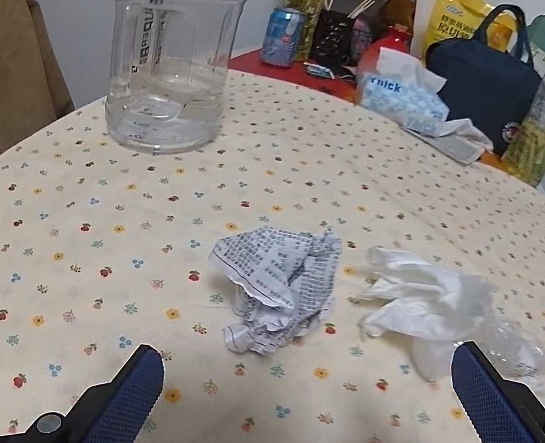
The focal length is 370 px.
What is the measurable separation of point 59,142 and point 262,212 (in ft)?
0.70

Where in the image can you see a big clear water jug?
(172,38)

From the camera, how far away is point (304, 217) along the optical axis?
296 mm

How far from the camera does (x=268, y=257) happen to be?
0.18 m

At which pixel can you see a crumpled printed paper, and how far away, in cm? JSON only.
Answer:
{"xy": [279, 290], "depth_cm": 17.6}

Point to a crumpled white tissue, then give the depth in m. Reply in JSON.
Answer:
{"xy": [416, 295], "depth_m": 0.206}

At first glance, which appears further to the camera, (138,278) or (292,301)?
(138,278)

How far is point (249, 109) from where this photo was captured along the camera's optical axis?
0.45 meters

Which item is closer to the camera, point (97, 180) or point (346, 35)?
point (97, 180)

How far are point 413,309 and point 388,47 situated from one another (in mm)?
541

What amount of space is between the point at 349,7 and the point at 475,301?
2.565 feet

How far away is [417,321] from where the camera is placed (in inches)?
7.62

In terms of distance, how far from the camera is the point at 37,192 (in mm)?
250

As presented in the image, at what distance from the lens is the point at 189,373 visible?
0.17m

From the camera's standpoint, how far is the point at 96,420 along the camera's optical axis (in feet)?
0.23

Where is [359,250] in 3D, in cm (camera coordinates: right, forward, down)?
(6.8, 27.9, 2.2)

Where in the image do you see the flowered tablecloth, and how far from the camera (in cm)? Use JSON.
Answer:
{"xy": [68, 281], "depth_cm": 19.7}

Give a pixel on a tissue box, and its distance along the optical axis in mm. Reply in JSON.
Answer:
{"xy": [400, 98], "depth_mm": 512}

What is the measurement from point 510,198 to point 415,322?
0.38 meters

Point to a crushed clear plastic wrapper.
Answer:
[522, 354]

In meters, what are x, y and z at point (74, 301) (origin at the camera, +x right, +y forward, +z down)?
(-0.117, 0.187, 0.045)

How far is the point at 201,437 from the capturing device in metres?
0.15
